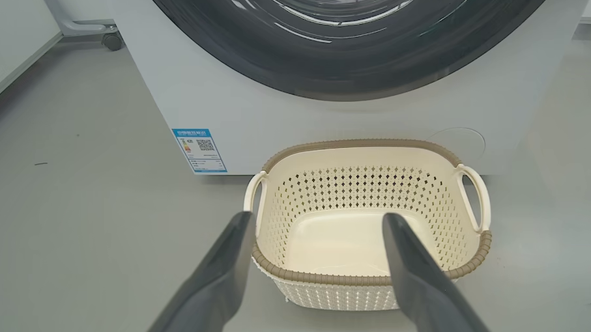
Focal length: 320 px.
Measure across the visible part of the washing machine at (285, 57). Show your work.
True size ≈ 58.8 cm
Opposite edges: (133, 57), (561, 57)
Size in the image = 561 - 133 = 428 px
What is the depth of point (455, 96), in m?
0.459
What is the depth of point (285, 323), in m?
0.454
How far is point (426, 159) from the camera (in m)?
0.484
